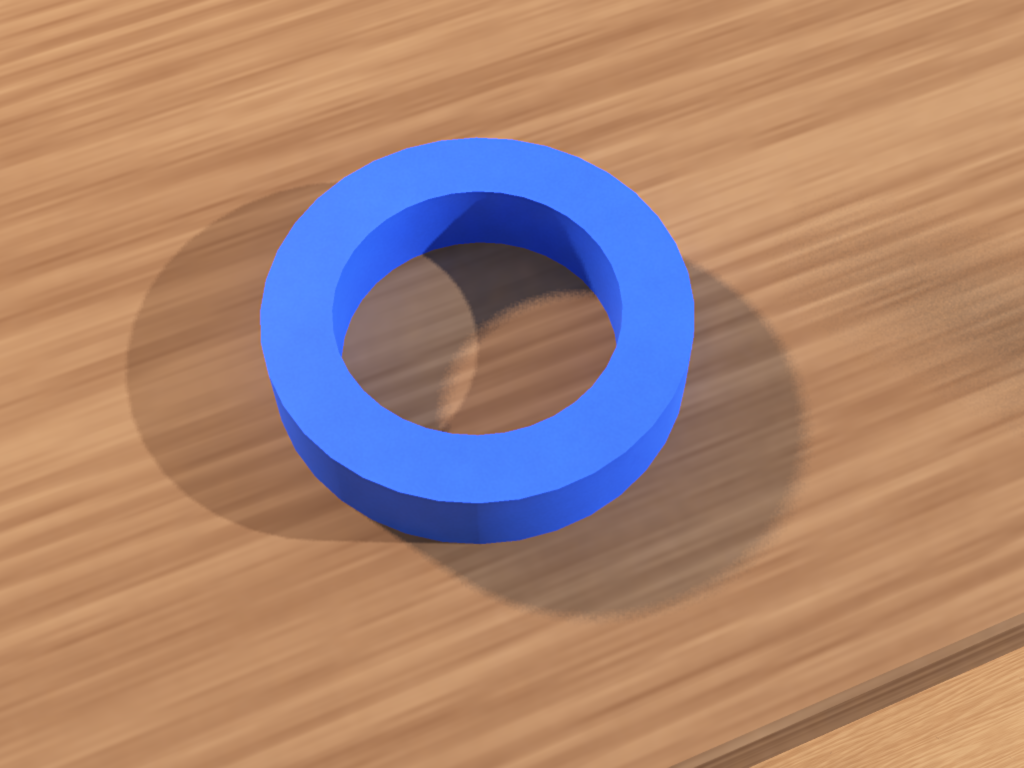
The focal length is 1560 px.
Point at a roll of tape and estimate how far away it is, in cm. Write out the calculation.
Pixel: (466, 209)
Edge pixels: (261, 341), (692, 341)
Apparent size = 692 - 261 = 431 px
Physical size ≈ 11.1 cm
Distance from the camera = focal length × physical size / apparent size = 1560 × 11.1 / 431 = 40.2 cm
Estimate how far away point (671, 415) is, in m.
0.41
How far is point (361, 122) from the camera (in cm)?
47.1
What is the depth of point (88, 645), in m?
0.39
